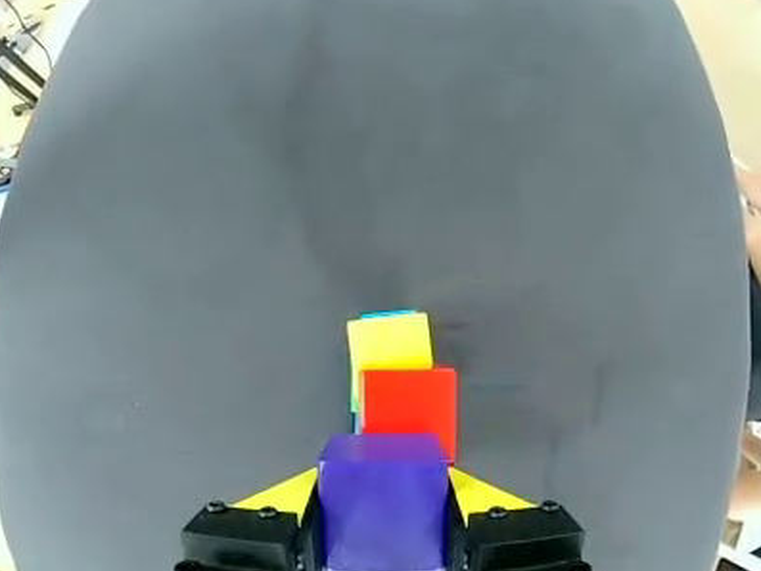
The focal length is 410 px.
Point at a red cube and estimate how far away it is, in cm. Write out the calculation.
Location: (405, 399)
Endpoints: (361, 414), (457, 414)
Apparent size = 457 - 361 = 96 px
True size ≈ 2.9 cm
Depth = focal length · true size / apparent size = 410 · 2.9 / 96 = 12.4 cm
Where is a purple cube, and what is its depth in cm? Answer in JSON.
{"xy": [382, 483], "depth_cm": 8.6}
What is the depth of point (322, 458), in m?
0.09
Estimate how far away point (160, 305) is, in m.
0.23
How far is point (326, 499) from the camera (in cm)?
8.6
